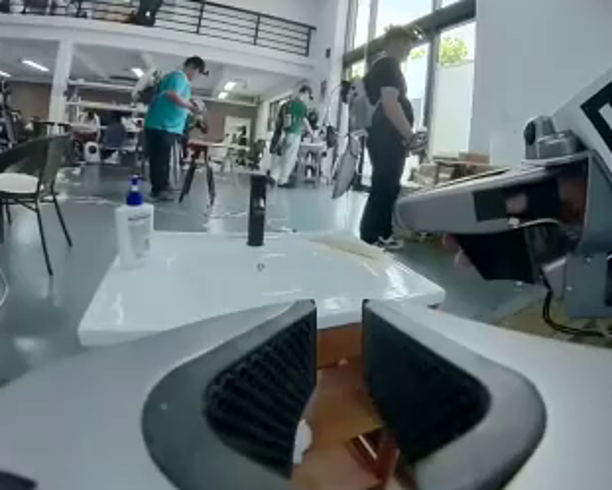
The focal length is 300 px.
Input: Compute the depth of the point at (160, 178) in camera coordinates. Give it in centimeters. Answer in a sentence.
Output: From the lens, the point at (160, 178) is about 309.0 cm away.
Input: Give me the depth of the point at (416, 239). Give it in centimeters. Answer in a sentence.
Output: The estimated depth of the point at (416, 239) from the camera is 254.4 cm.
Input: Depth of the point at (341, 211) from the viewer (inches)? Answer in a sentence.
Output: From where the picture was taken, the point at (341, 211) is about 132.9 in away.
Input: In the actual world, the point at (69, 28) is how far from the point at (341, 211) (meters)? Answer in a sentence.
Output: A string stretched from the point at (69, 28) to the point at (341, 211) would measure 5.922 m.
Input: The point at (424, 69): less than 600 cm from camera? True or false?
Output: true
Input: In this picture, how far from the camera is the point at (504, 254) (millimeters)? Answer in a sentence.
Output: The point at (504, 254) has a depth from the camera of 192 mm.
